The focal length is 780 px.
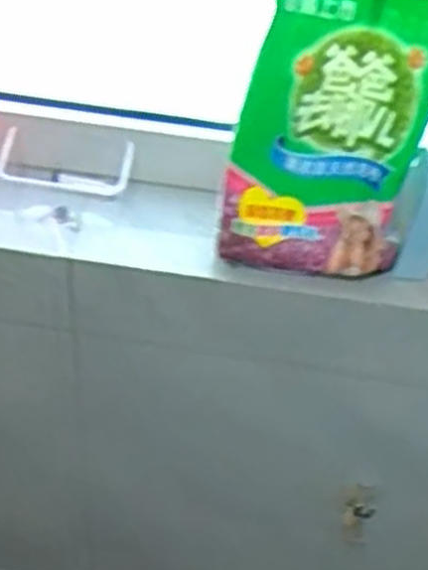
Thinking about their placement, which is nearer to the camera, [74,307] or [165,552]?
[74,307]

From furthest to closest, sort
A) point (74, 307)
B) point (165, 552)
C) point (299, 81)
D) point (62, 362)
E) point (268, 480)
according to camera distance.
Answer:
point (165, 552) > point (268, 480) > point (62, 362) > point (74, 307) > point (299, 81)

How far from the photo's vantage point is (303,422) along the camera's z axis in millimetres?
1055

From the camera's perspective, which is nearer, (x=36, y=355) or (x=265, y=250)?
(x=265, y=250)

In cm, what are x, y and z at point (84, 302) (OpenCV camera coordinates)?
(-14.1, 2.0, 85.6)

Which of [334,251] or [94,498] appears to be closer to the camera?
[334,251]

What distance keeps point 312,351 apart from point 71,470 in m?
0.436

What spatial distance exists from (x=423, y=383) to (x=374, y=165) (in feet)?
1.174

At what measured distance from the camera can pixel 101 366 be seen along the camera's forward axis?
952 millimetres

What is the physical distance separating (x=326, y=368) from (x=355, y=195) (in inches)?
10.14

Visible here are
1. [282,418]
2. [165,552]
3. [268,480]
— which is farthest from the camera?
[165,552]

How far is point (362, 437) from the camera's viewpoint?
3.573ft

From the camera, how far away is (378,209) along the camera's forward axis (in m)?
0.793

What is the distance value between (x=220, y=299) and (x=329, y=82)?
234 mm

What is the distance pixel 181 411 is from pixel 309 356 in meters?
0.201

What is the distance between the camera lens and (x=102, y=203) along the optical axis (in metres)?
0.849

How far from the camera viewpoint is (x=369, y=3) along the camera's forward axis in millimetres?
735

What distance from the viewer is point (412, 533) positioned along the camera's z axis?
1208mm

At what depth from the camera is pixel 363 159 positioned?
2.567 ft

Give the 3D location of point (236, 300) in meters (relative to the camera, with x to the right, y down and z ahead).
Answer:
(0.024, 0.018, 0.838)

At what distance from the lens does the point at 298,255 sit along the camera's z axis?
31.24 inches

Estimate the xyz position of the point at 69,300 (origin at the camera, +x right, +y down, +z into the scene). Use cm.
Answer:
(-15.8, 1.8, 85.5)

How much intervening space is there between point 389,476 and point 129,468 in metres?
0.388
